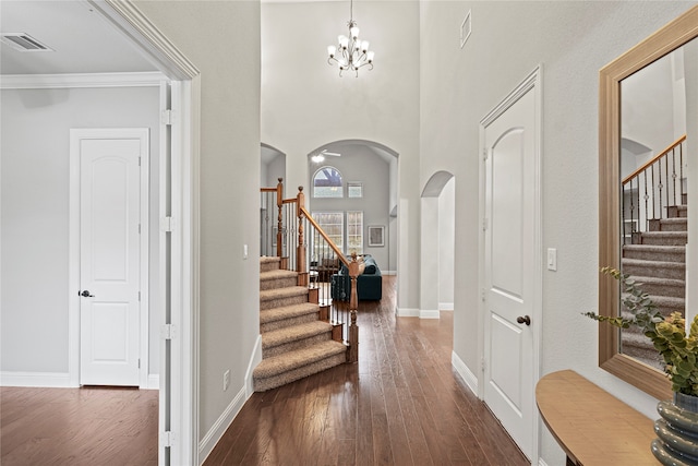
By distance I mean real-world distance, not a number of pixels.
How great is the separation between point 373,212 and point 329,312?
9.79 metres

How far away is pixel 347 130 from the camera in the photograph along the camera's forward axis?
21.9ft

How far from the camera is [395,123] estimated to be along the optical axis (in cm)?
659

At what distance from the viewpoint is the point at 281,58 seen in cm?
669

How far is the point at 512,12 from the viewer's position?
2.56 m

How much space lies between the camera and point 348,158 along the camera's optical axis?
1405 centimetres

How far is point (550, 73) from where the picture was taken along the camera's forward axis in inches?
82.3

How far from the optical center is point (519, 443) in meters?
2.44

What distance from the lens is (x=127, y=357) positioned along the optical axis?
345cm

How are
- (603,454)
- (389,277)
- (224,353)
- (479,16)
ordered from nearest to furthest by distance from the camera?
(603,454), (224,353), (479,16), (389,277)

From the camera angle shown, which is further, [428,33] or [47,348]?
[428,33]

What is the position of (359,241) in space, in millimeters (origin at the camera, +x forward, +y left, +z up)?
(14094, -413, -348)

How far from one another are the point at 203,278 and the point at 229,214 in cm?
65

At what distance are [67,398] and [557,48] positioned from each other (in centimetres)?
469

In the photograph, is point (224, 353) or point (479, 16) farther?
point (479, 16)

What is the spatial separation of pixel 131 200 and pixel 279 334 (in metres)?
2.03

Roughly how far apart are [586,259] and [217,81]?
8.52 feet

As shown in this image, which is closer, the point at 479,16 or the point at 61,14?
the point at 61,14

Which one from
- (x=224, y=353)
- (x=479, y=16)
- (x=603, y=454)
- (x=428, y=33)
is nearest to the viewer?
(x=603, y=454)

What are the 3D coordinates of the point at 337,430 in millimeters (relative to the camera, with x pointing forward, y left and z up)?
(2705, 88, -1510)

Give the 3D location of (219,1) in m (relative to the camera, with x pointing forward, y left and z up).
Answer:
(2.55, 0.93, 1.67)

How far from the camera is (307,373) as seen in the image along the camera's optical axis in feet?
12.2

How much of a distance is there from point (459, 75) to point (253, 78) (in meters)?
2.21
